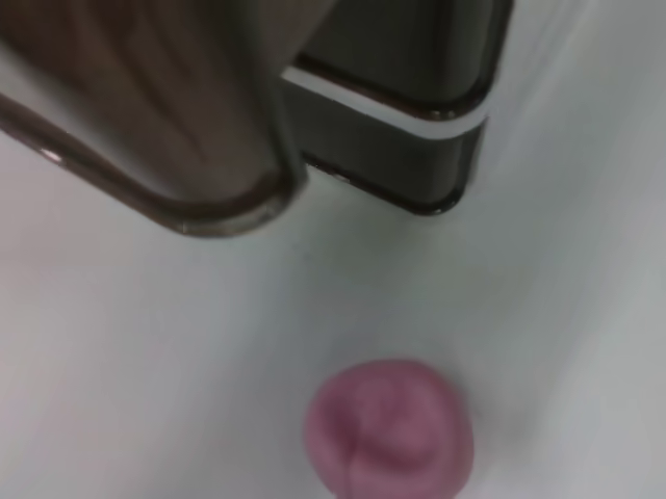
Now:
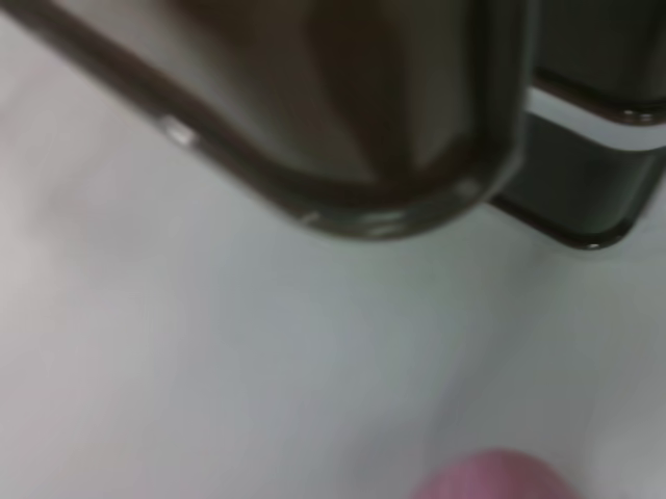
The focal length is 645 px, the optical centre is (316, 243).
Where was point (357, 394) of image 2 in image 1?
[260, 361]
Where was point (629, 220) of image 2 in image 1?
[459, 188]
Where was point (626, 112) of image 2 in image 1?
[434, 112]
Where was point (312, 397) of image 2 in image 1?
[222, 370]
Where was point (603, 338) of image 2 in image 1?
[451, 285]
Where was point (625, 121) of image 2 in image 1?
[434, 118]
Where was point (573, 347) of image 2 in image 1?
[429, 296]
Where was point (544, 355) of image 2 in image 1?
[408, 305]
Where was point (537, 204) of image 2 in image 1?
[388, 182]
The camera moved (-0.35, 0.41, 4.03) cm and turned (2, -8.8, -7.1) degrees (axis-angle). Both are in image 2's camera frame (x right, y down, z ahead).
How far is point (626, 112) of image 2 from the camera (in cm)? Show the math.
Match in image 1: (434, 112)
Lens distortion: small
With the camera's turn undone = (434, 112) rotated by (-2, 8.8, 7.1) degrees = (554, 153)
Shift in x = 554 - 626 = -72 px
Pixels from centre = 554 - 316 = 238 px
Depth = (focal length · move right - pixels from centre · move ahead) / shift = (645 · (-0.35) - 238 · 4.03) / (-72) = (-225.75 - 959.14) / (-72) = -1184.89 / (-72) = 16.5 cm
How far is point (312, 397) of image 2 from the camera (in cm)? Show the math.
Match in image 1: (222, 370)
Lens distortion: small
With the camera's turn undone = (222, 370) rotated by (-2, 8.8, 7.1) degrees = (305, 385)
Shift in y = 385 - 397 = -12 px
Pixels from centre = 385 - 243 = 142 px
Depth = (focal length · move down - pixels from centre · move ahead) / shift = (645 · 0.41 - 142 · 4.03) / (-12) = (264.45 - 572.26) / (-12) = -307.81 / (-12) = 25.7 cm
